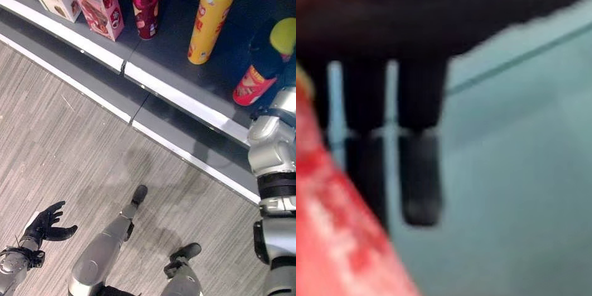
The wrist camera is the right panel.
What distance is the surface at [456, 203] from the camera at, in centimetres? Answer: 26.7 centimetres
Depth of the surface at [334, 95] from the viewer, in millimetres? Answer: 156 millimetres
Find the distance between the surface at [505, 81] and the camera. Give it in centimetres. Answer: 27.9 centimetres
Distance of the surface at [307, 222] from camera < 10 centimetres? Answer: yes
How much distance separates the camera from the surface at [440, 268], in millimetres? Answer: 261 millimetres
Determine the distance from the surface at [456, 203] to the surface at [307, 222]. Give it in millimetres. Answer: 201 millimetres
